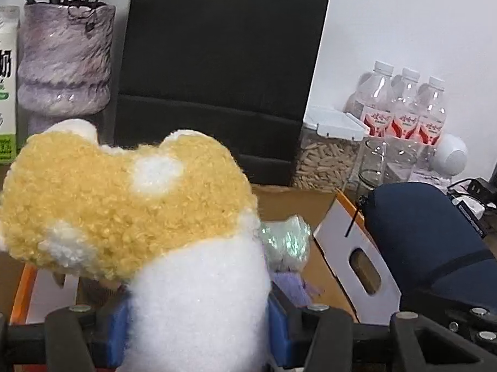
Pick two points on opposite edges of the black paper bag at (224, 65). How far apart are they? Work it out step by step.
True size: about 24.8 cm
Edge pixels: (124, 45), (310, 83)
Size in pixels = sqrt((310 - 124)^2 + (83 - 45)^2) = 190 px
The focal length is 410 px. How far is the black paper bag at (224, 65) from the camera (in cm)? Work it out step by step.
Distance from the camera = focal length * true size / size in pixels = 410 * 24.8 / 190 = 53.5 cm
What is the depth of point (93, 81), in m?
0.51
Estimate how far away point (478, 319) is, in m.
0.13
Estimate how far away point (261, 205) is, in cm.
47.3
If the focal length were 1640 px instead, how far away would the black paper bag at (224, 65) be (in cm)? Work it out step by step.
Distance from the camera = focal length * true size / size in pixels = 1640 * 24.8 / 190 = 214.1 cm
